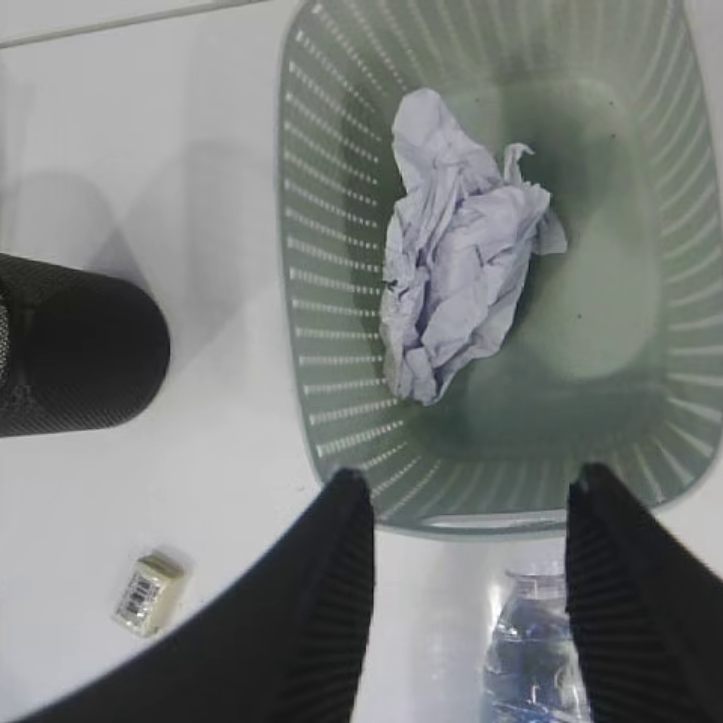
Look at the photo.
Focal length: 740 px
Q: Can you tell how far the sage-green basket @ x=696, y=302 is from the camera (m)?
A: Estimated at 0.285 metres.
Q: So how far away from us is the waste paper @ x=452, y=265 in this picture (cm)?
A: Around 31.1 centimetres.
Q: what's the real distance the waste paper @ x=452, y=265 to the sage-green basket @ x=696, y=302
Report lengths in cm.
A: My estimate is 10.0 centimetres.
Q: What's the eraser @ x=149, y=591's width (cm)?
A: About 2.5 centimetres across.
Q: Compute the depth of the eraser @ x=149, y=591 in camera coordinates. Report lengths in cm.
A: It's about 36.2 centimetres away.
